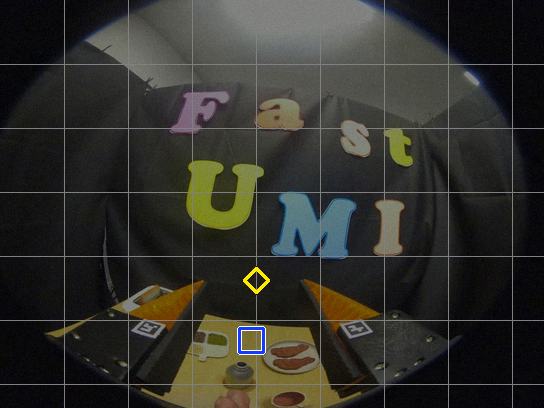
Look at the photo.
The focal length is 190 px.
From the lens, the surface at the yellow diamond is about 66.9 cm away.
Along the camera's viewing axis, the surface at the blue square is 49.1 cm out.
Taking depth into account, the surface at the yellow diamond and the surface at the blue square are 28.3 cm apart.
